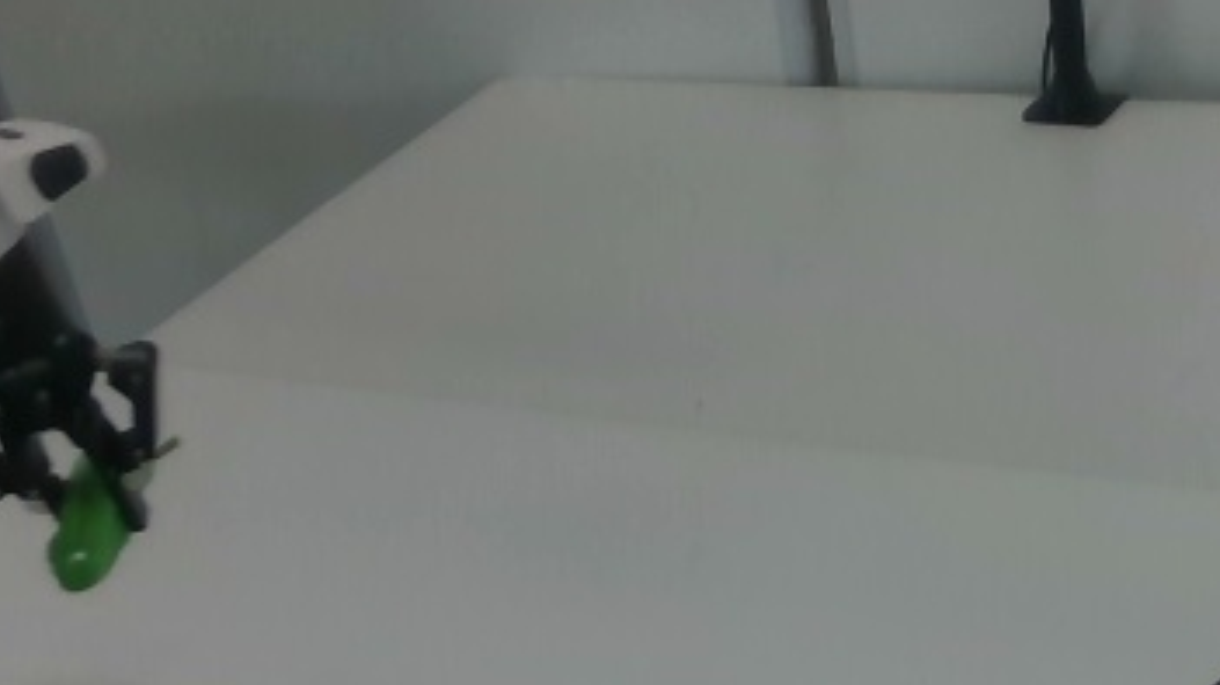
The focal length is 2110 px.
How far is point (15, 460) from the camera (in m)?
1.106
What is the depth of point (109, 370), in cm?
109.4
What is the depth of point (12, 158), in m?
1.024
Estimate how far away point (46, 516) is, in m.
1.142
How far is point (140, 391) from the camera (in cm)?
109.5
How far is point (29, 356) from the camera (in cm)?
105.4
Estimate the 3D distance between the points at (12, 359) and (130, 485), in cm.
11.0
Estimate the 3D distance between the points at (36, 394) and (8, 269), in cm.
7.2
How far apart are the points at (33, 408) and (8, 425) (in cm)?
1.5
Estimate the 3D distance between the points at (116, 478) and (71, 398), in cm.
5.7
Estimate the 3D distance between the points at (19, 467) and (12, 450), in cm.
1.5
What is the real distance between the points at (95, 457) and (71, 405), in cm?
3.4
